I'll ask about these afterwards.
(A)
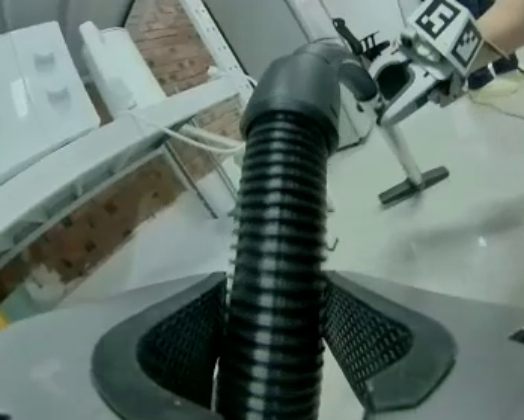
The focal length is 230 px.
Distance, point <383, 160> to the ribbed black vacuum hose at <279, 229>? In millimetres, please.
1162 mm
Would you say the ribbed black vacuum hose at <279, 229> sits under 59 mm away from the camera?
nope
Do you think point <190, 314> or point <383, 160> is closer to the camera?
point <190, 314>
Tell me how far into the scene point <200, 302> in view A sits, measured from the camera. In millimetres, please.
96 mm
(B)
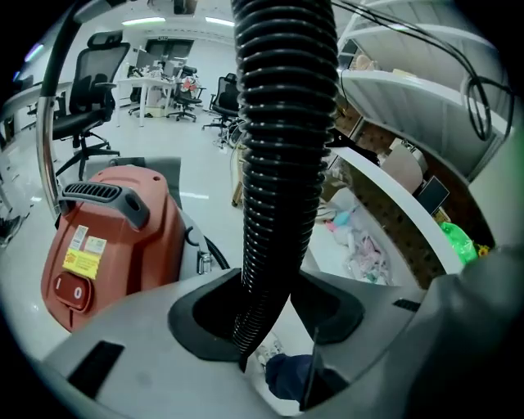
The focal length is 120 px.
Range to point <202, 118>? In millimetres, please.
2569 mm
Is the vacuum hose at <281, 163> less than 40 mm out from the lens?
nope
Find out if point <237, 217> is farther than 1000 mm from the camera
nope
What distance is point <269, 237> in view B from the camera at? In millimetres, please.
63 mm
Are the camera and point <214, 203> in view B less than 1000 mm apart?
yep
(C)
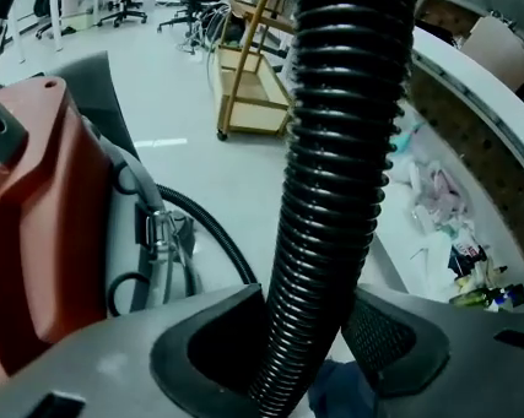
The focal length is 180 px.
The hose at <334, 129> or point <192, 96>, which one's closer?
the hose at <334, 129>
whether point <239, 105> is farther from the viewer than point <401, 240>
yep
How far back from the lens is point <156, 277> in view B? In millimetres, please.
107 mm
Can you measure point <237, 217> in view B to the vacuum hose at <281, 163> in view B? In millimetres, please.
734 mm
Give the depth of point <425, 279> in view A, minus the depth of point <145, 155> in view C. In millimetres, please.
-156 mm
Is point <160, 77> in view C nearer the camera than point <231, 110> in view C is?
nope
